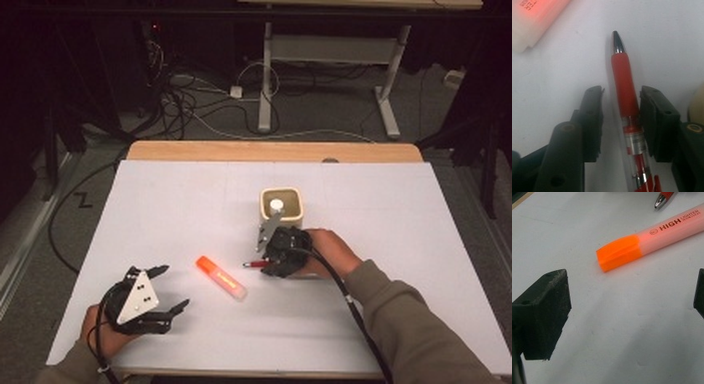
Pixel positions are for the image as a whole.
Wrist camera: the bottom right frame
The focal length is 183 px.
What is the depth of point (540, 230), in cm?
26.3
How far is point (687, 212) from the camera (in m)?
0.164
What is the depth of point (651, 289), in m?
0.147
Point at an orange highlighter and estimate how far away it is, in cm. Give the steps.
Pixel: (661, 233)
Opposite edges: (657, 224), (666, 245)
Apparent size = √((666 - 657)² + (245 - 224)²) = 23 px
True size ≈ 2.1 cm
Depth = focal length × true size / apparent size = 183 × 2.1 / 23 = 16.7 cm
